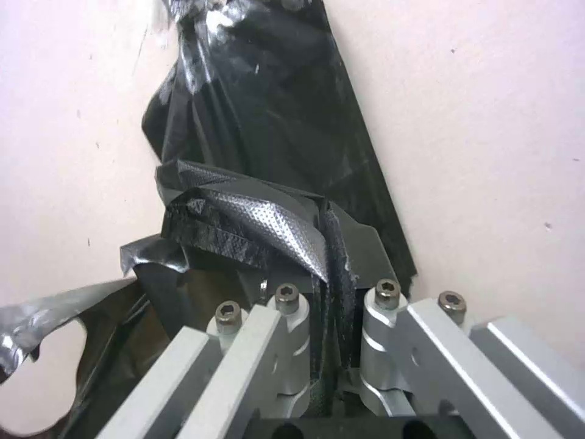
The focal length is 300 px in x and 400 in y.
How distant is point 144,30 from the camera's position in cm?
40.0

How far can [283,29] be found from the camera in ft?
1.069

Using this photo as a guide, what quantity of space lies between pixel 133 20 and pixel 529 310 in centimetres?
66.1

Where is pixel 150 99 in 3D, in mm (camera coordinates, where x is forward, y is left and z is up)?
(429, 211, 131)

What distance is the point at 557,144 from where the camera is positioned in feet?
1.184

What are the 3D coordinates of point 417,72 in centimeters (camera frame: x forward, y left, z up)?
(36.1, -15.3, 13.6)

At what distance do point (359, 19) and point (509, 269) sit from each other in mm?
342

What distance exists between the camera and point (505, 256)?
41.8cm

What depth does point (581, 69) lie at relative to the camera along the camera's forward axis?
1.090 ft

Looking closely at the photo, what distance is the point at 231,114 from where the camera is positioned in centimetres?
35.6

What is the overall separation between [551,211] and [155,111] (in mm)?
549

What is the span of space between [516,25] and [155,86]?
0.463 metres

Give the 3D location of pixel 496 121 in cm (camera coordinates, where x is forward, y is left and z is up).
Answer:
(36.3, -25.5, 9.1)

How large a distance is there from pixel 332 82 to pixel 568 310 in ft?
1.434

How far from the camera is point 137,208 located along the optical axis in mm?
489

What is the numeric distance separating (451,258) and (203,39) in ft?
1.340

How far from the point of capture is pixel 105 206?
503mm

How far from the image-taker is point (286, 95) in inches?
13.69
